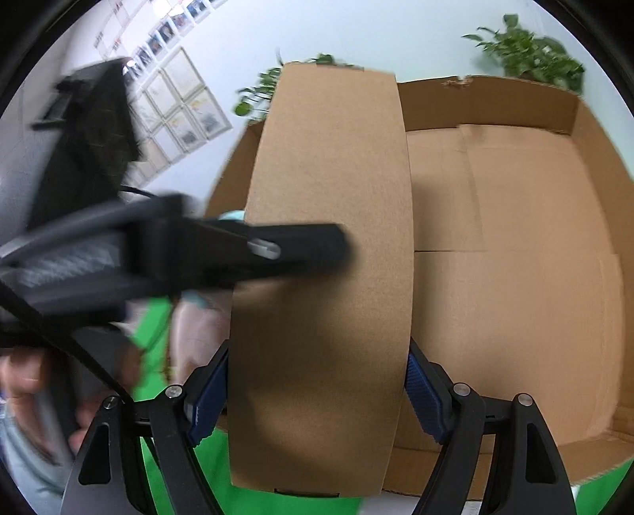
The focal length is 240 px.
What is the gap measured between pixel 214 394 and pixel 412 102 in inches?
13.35

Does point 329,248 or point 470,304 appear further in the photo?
point 470,304

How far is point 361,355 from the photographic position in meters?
0.103

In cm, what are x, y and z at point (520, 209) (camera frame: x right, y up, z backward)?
(20.8, 6.6, -18.0)

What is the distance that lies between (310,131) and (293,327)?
0.106 meters

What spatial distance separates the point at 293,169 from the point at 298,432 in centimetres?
13.1

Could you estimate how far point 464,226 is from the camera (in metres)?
0.206

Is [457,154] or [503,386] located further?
[457,154]

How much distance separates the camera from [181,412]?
67 mm

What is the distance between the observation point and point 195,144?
155.9cm

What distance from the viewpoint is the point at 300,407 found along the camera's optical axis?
3.93 inches

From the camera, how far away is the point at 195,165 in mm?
1742

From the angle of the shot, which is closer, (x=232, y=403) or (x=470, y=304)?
(x=232, y=403)

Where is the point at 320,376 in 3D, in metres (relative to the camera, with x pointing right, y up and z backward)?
(0.001, -0.046, -0.102)

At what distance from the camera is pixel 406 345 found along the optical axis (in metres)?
0.102

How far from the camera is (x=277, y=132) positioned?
12.3cm

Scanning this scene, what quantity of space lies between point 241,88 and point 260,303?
61.95 inches

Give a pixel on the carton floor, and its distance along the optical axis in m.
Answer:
(515, 238), 0.178 m
